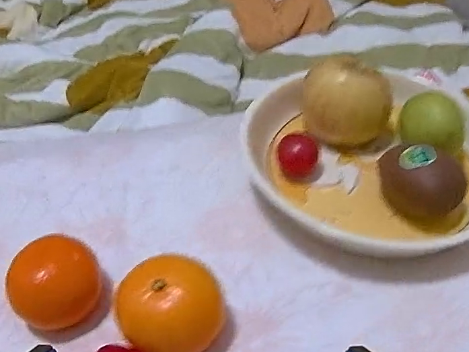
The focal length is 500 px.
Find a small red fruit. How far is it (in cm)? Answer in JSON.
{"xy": [297, 152], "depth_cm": 33.9}
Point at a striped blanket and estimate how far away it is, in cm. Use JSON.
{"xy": [77, 46], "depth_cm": 91.4}
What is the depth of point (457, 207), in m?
0.317
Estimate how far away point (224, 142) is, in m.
0.393
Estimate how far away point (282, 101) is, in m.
0.385
